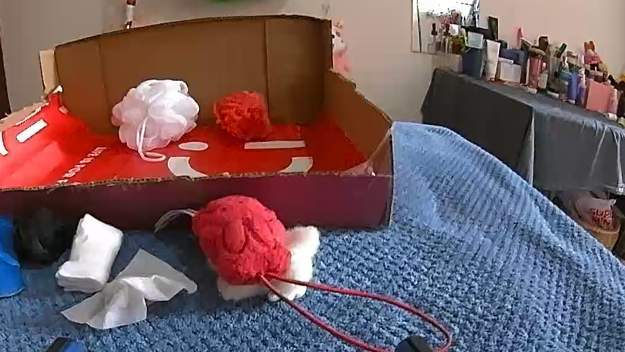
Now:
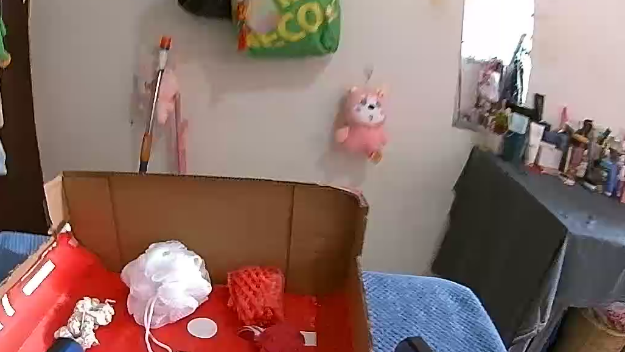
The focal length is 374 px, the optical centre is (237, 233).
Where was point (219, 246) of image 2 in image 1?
[203, 91]
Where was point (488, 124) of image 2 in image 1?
[446, 47]
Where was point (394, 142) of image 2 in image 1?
[357, 69]
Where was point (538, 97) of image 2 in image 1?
[492, 20]
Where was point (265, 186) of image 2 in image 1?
[239, 23]
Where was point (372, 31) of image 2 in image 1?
out of view
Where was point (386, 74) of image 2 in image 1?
[343, 8]
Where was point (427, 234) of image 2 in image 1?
hidden
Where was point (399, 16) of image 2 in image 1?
out of view
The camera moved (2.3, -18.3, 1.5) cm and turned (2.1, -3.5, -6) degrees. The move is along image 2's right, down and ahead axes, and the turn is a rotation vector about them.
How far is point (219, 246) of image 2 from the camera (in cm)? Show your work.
Same point in image 1: (203, 91)
Lens distortion: too large to triangulate
Estimated depth ≈ 42.7 cm
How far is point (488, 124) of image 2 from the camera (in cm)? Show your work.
Same point in image 1: (446, 47)
Lens distortion: too large to triangulate
Estimated depth ≈ 106.6 cm
